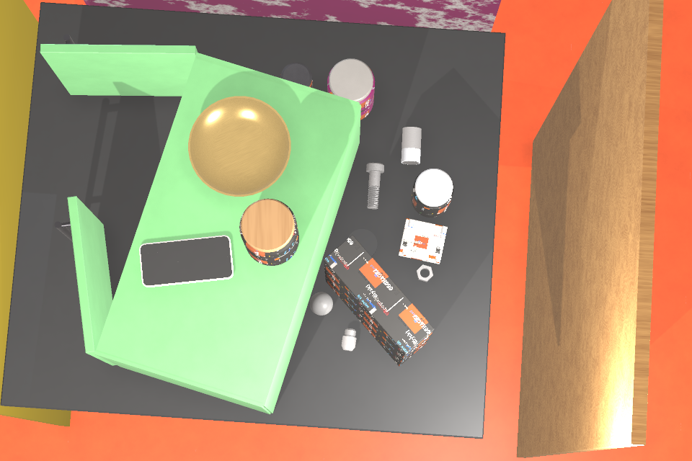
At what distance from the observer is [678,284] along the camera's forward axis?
3.746 m

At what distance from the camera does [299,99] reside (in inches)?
100.45

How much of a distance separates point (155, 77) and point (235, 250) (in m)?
0.380

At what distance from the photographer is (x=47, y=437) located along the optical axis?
12.115ft

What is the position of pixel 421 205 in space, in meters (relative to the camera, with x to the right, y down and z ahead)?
(0.127, -0.042, 2.730)

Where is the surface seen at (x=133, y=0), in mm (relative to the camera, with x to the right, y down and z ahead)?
(-436, -473, 3331)

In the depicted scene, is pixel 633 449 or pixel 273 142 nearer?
pixel 273 142

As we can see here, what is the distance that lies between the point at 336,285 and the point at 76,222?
0.443m

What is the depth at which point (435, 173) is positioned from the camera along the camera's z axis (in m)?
2.713

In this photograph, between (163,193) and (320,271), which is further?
(320,271)

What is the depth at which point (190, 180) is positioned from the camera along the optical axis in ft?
8.307

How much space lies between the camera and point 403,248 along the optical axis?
2785 mm

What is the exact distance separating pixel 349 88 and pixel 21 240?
63.3 cm

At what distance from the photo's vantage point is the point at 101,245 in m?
2.745

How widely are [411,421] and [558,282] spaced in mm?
524

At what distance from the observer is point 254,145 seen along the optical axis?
253.6 cm

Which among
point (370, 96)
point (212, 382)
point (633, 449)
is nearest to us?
point (212, 382)
